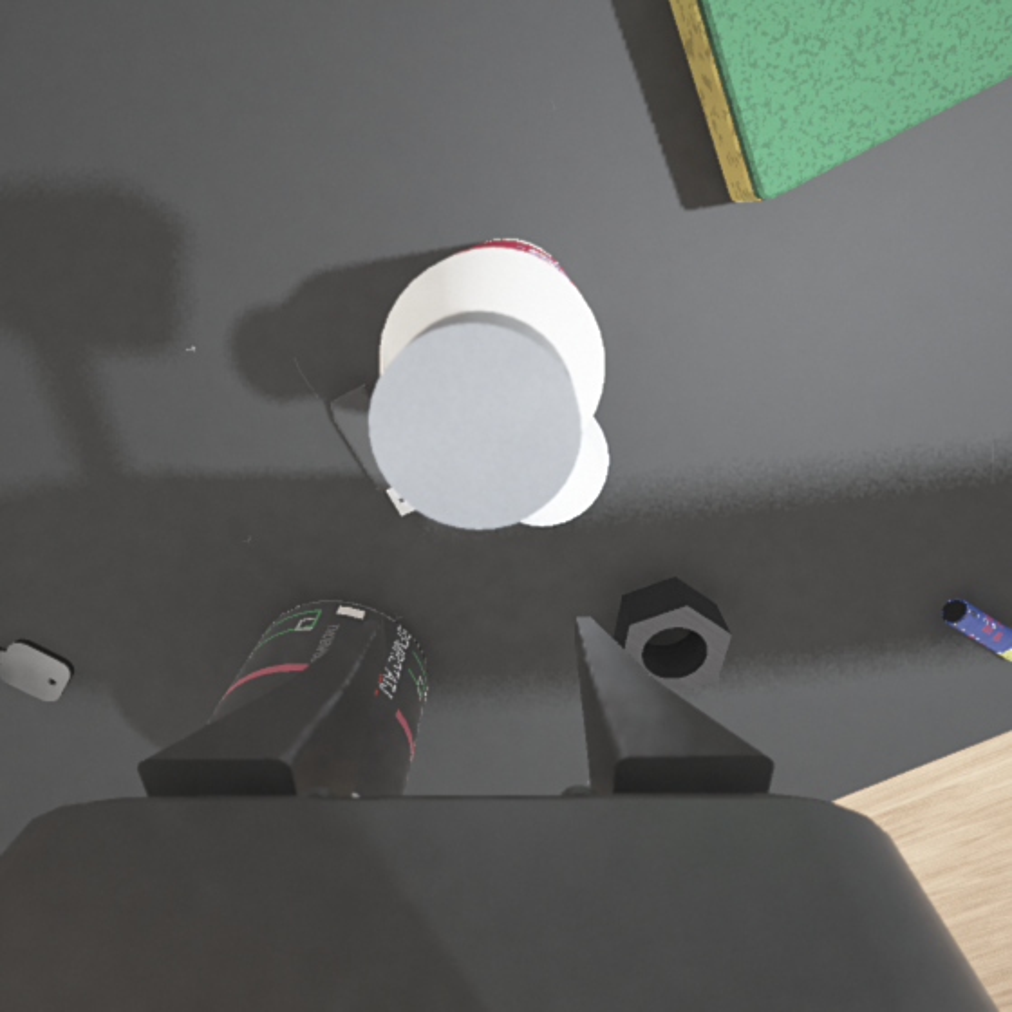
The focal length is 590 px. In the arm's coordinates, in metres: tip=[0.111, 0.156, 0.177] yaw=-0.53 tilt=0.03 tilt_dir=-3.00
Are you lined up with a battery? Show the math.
Battery: at (978, 626)
Spot straight below the gripper: (497, 480)
Gap right in the picture ~ 0.185 m
Gap up in the picture ~ -0.059 m
Picture right, in the arm's axes = (cos(yaw), sin(yaw)) = (cos(-0.53), sin(-0.53)) = (0.863, -0.506)
Picture up, in the arm's axes = (-sin(yaw), cos(yaw)) = (0.506, 0.863)
Move = gap right * picture right + gap up * picture up = 0.185 * (0.863, -0.506) + (-0.059) * (0.506, 0.863) = (0.130, -0.145) m
Target = tip + move = (0.111, 0.156) + (0.130, -0.145) = (0.241, 0.011) m
Length of the move = sqrt(0.130**2 + (-0.145)**2) = 0.195 m
Lined up (within 0.02 m)? 0.195 >= 0.02, so no
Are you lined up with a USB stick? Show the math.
USB stick: at (355, 434)
Spot straight below the gripper: (497, 480)
Gap right in the picture ~ -0.048 m
Gap up in the picture ~ 0.022 m
Picture right, in the arm's axes = (cos(yaw), sin(yaw)) = (cos(-0.53), sin(-0.53)) = (0.863, -0.506)
Picture up, in the arm's axes = (-sin(yaw), cos(yaw)) = (0.506, 0.863)
Move = gap right * picture right + gap up * picture up = -0.048 * (0.863, -0.506) + 0.022 * (0.506, 0.863) = (-0.030, 0.043) m
Target = tip + move = (0.111, 0.156) + (-0.030, 0.043) = (0.081, 0.199) m
Length of the move = sqrt((-0.030)**2 + 0.043**2) = 0.052 m
Lined up (within 0.02 m)? 0.052 >= 0.02, so no
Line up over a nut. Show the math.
Nut: at (685, 653)
Spot straight below the gripper: (497, 480)
Gap right in the picture ~ 0.076 m
Gap up in the picture ~ -0.074 m
Picture right, in the arm's axes = (cos(yaw), sin(yaw)) = (cos(-0.53), sin(-0.53)) = (0.863, -0.506)
Picture up, in the arm's axes = (-sin(yaw), cos(yaw)) = (0.506, 0.863)
Move = gap right * picture right + gap up * picture up = 0.076 * (0.863, -0.506) + (-0.074) * (0.506, 0.863) = (0.028, -0.102) m
Target = tip + move = (0.111, 0.156) + (0.028, -0.102) = (0.139, 0.054) m
Length of the move = sqrt(0.028**2 + (-0.102)**2) = 0.106 m
Lined up to begin with (within 0.02 m)? 0.106 >= 0.02, so no
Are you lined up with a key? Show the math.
Key: at (35, 669)
Spot straight below the gripper: (497, 480)
Gap right in the picture ~ -0.208 m
Gap up in the picture ~ -0.087 m
Picture right, in the arm's axes = (cos(yaw), sin(yaw)) = (cos(-0.53), sin(-0.53)) = (0.863, -0.506)
Picture up, in the arm's axes = (-sin(yaw), cos(yaw)) = (0.506, 0.863)
Move = gap right * picture right + gap up * picture up = -0.208 * (0.863, -0.506) + (-0.087) * (0.506, 0.863) = (-0.224, 0.030) m
Target = tip + move = (0.111, 0.156) + (-0.224, 0.030) = (-0.113, 0.186) m
Length of the move = sqrt((-0.224)**2 + 0.030**2) = 0.226 m
Lined up (within 0.02 m)? 0.226 >= 0.02, so no
